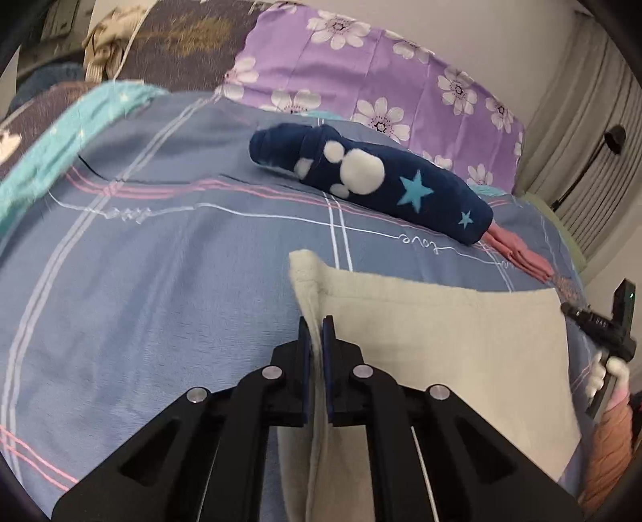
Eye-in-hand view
Looking at this photo, what's the depth of the navy star garment @ 373,181? Use a full sentence.
=> The distance between the lens and the navy star garment @ 373,181 is 30.9 centimeters.
Is it the case that the blue bedsheet @ 141,281 is closer to the camera than the surface at 408,74? Return a boolean.
=> true
What distance is there between the navy star garment @ 373,181 and the cream cloth @ 441,341? Use a full sentence.
=> distance from the navy star garment @ 373,181 to the cream cloth @ 441,341 is roughly 21.9 centimeters
Which of the cream cloth @ 441,341 and the surface at 273,227 is at the greater distance from the camera? Use a full sentence.
=> Looking at the cream cloth @ 441,341 and the surface at 273,227, the one further back is the surface at 273,227.
From the camera's point of view, which is nearer: the surface at 496,358 or the surface at 119,346? Use a full sentence.
=> When the surface at 496,358 and the surface at 119,346 are compared by distance to the camera, the closer is the surface at 119,346.
is the surface at 187,130 closer than 80 centimeters to the camera
Return a boolean.
=> true
I'd like the distance from the camera to the surface at 227,337. Use a full sentence.
=> The surface at 227,337 has a depth from the camera of 15.4 centimeters.
What's the 3D distance the blue bedsheet @ 141,281 to the surface at 273,227? Use a full sentence.
=> Between the blue bedsheet @ 141,281 and the surface at 273,227, the distance is 13.4 centimeters.
